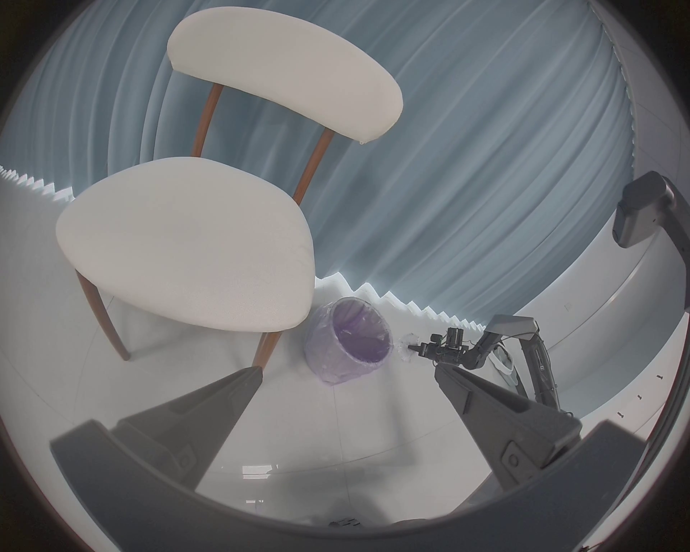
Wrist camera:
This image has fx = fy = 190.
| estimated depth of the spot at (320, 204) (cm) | 60 |
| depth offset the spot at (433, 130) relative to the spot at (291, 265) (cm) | 20 |
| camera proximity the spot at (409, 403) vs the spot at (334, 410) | spot at (334, 410) |
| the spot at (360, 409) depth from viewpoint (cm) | 58 |
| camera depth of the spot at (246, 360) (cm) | 51 |
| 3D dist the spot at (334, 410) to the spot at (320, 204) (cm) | 70 |
